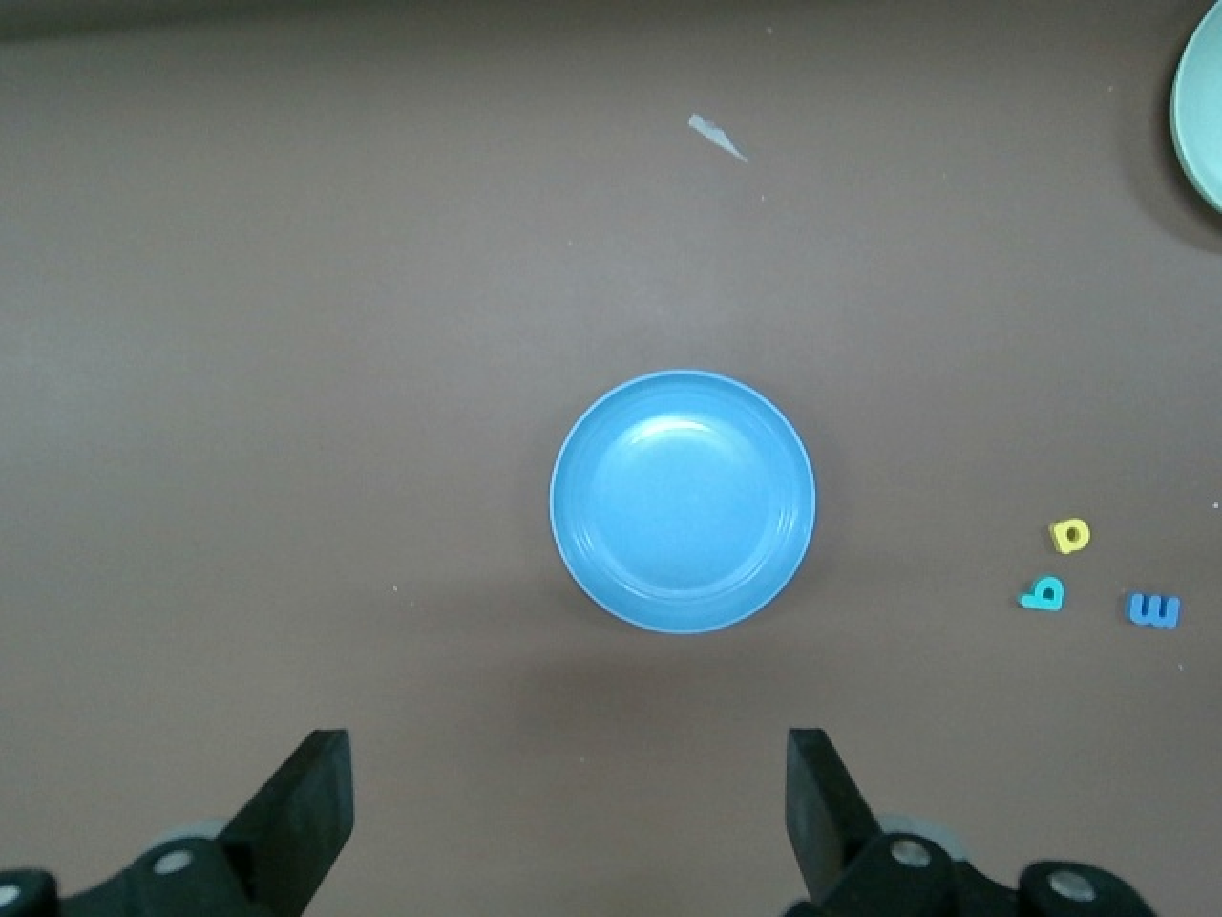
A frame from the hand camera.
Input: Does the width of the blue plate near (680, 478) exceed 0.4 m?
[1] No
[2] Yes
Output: 1
